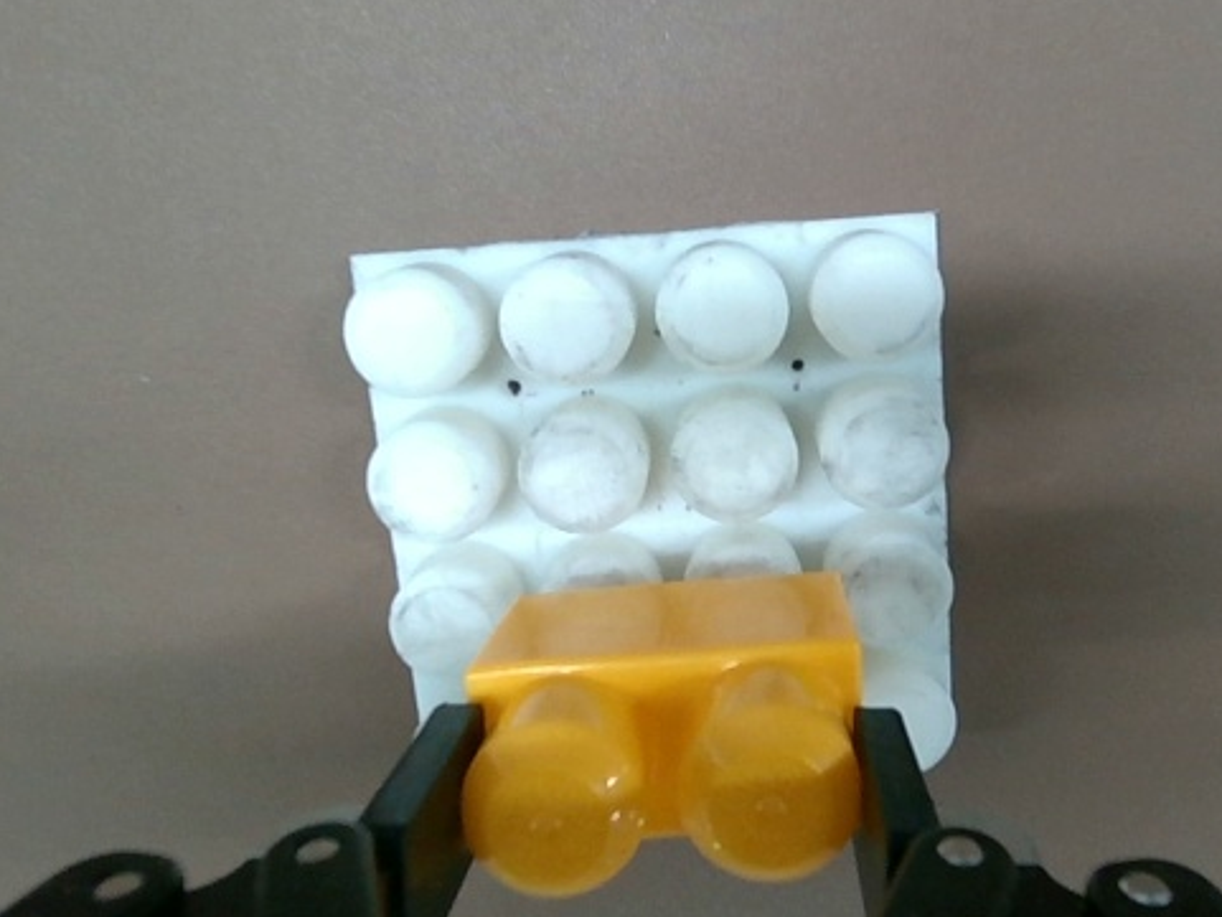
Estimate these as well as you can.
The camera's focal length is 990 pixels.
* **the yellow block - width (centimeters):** 5.4
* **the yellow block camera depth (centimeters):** 15.5
